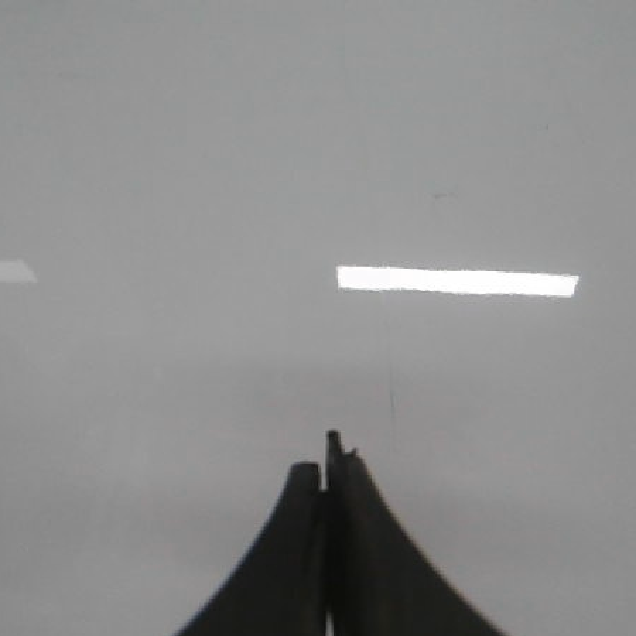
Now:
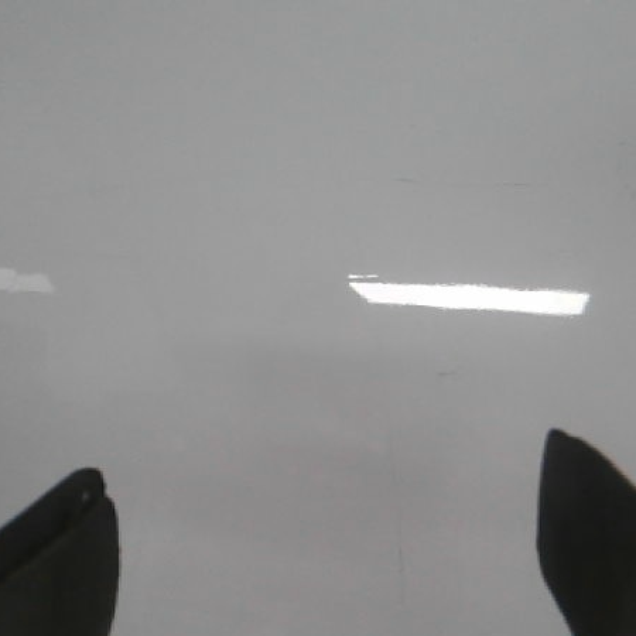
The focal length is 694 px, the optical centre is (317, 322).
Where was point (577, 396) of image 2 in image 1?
[589, 212]
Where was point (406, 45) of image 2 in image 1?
out of view
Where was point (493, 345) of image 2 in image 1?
[494, 159]
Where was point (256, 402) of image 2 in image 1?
[227, 234]
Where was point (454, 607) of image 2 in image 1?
[451, 453]
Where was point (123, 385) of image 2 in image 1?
[77, 220]
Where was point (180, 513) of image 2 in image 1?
[143, 362]
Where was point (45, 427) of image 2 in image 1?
out of view
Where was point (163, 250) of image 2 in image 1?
[119, 67]
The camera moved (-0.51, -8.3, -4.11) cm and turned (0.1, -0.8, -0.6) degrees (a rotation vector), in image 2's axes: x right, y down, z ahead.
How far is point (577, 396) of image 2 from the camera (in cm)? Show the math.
In image 1: (589, 212)
Lens distortion: small
Corrected for the turn = (589, 212) rotated by (-0.1, 0.8, 0.6) degrees = (601, 216)
Disparity in y = 216 − 396 = -180 px
Pixels from centre = 216 − 322 = -106 px
Depth = (focal length × move down − pixels from centre × move ahead) / disparity = (694 × (-8.3) − (-106) × (-4.11)) / (-180) = (-5760.2 − 435.66) / (-180) = -6195.86 / (-180) = 34.4 cm
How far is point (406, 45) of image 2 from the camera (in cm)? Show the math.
In image 1: out of view, so can't triangulate
Estimated depth ≈ 36.1 cm
